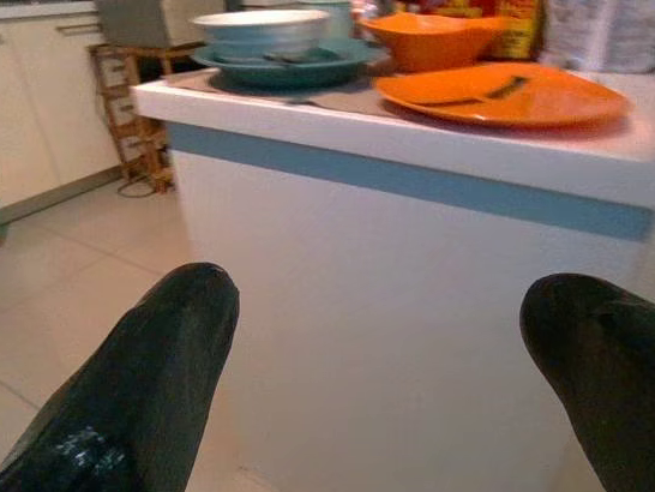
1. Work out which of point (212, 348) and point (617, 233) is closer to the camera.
That's point (212, 348).
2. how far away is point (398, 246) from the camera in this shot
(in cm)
Maybe 50 centimeters.
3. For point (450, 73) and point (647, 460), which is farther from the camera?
Point (450, 73) is the more distant one.
